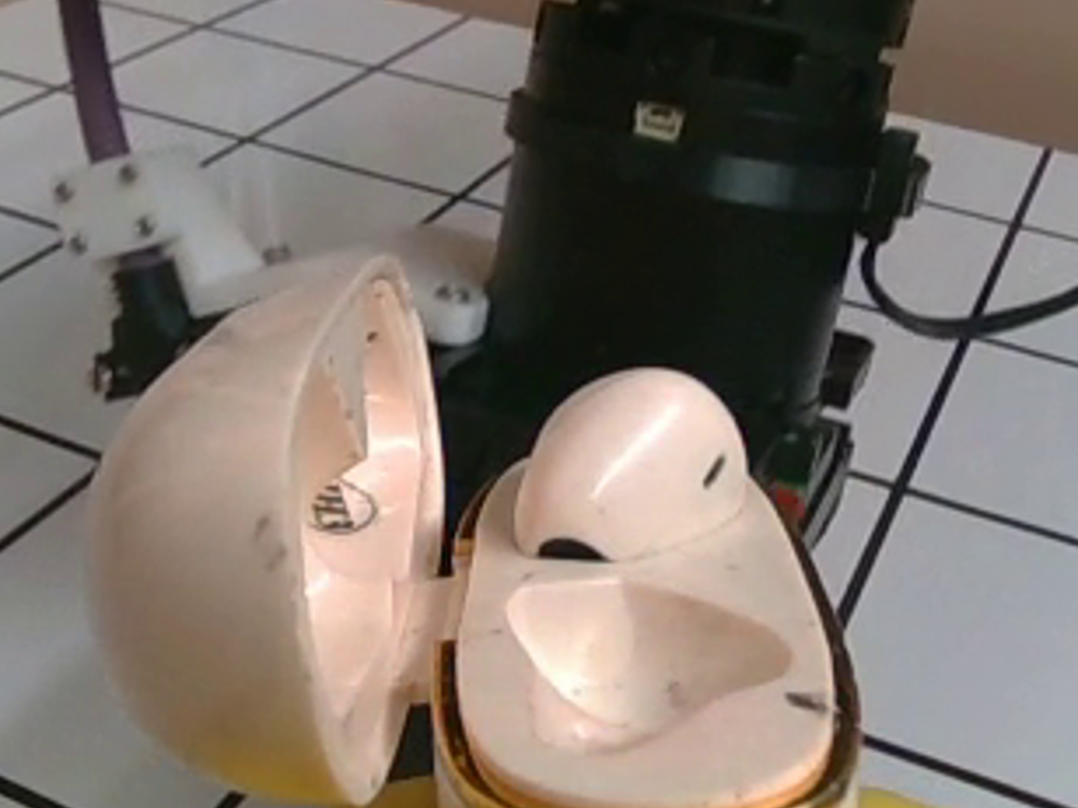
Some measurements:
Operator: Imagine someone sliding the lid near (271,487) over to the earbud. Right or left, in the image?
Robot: Right.
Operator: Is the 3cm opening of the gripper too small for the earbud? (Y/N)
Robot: N.
